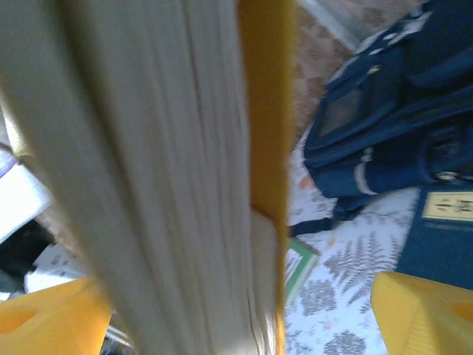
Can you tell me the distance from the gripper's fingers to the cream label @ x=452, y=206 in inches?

around 11.5 inches

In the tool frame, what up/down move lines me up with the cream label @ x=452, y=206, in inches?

down by 3.0 inches

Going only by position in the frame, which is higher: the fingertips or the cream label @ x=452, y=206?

the cream label @ x=452, y=206

